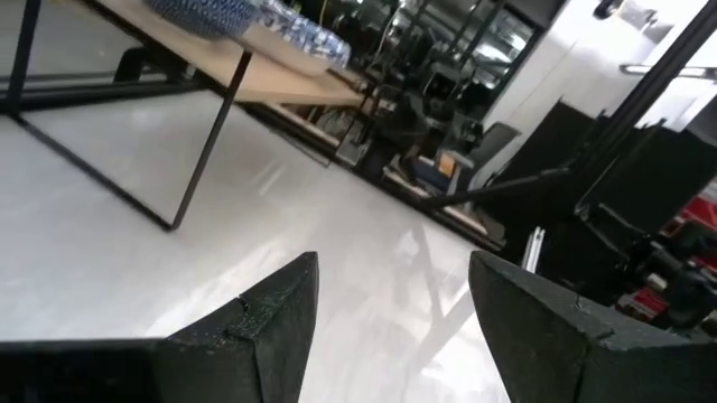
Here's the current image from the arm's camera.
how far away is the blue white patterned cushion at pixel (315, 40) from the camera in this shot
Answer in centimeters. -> 47.0
